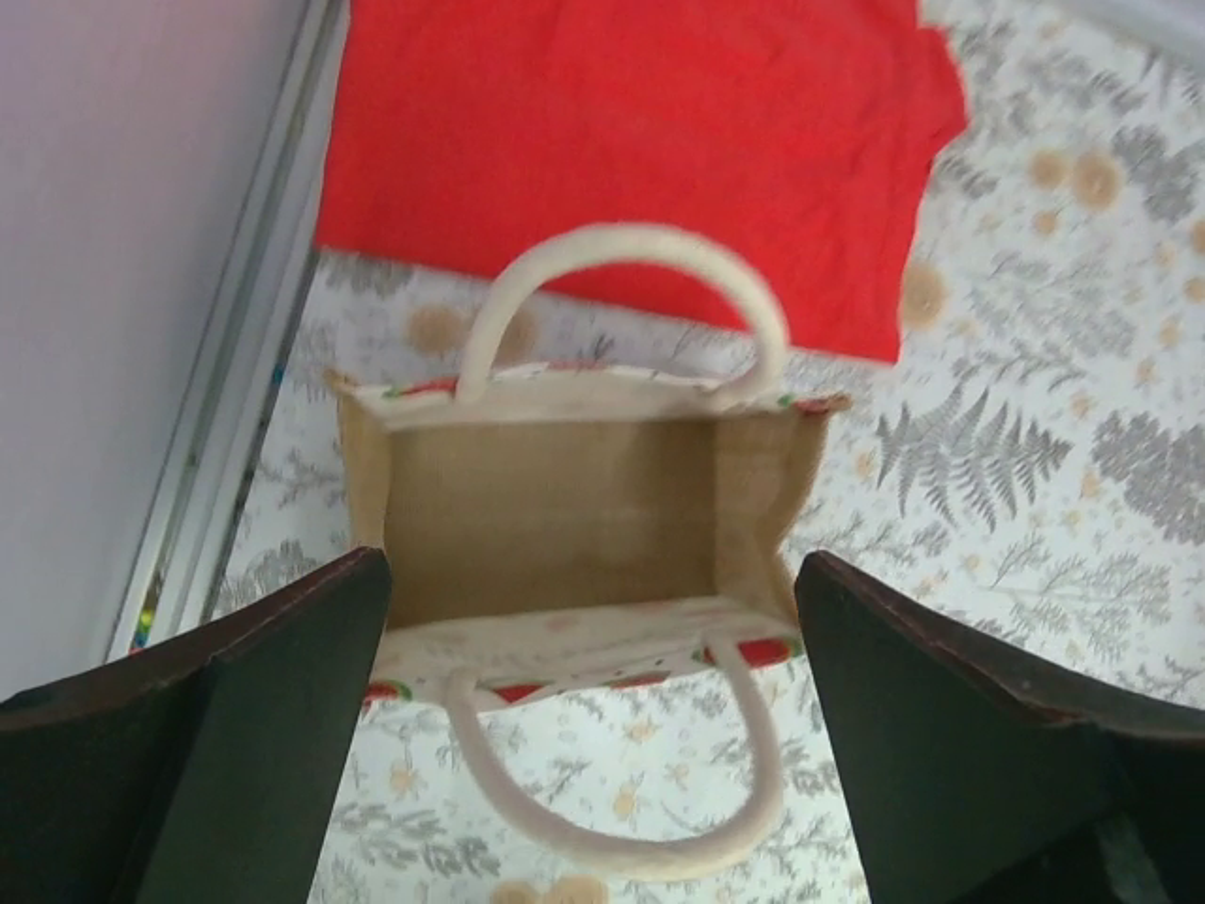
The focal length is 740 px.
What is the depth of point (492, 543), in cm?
43.7
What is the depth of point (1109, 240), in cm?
52.7
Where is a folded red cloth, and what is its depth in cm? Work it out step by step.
Position in the image: (641, 132)
Endpoints: (340, 88), (925, 185)
Span in pixels = √((925 − 340)² + (185 − 88)²) = 593 px
Physical span ≈ 36.2 cm
Depth = focal length × physical span / span in pixels = 740 × 36.2 / 593 = 45.2 cm
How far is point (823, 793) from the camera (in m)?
0.487
